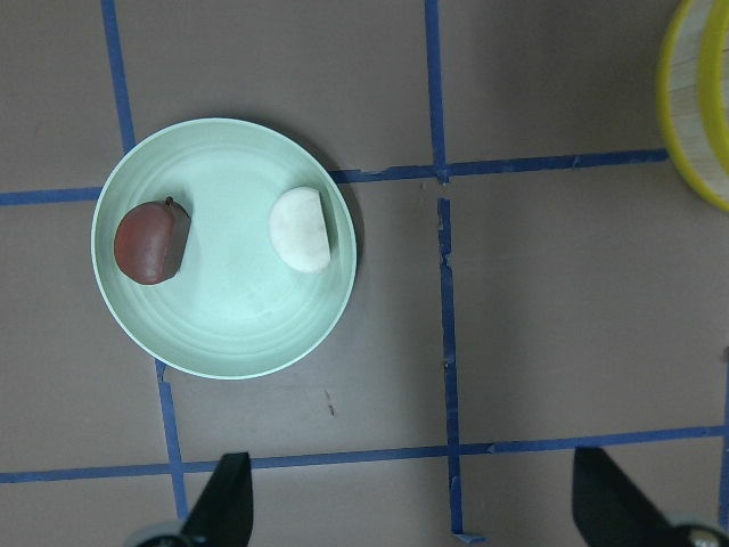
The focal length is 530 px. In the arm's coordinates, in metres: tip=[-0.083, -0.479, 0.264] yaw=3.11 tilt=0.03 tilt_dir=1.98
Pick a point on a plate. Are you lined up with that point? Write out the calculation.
Plate: pixel (236, 316)
Spot straight below the gripper: (380, 297)
Gap right in the image ≈ -0.119 m
Gap up in the image ≈ -0.013 m
Image right, in the arm's axes = (cos(yaw), sin(yaw)) = (cos(3.11), sin(3.11)) = (-1.000, 0.032)
Image up, in the arm's axes = (-sin(yaw), cos(yaw)) = (-0.032, -1.000)
Move = gap right × image right + gap up × image up = -0.119 × (-1.000, 0.032) + (-0.013) × (-0.032, -1.000) = (0.119, 0.009) m
New position = tip + move = (-0.083, -0.479) + (0.119, 0.009) = (0.036, -0.470) m
Length of the move = √(0.119² + 0.009²) = 0.119 m
Lined up (within 0.02 m)? 0.119 ≥ 0.02, so no
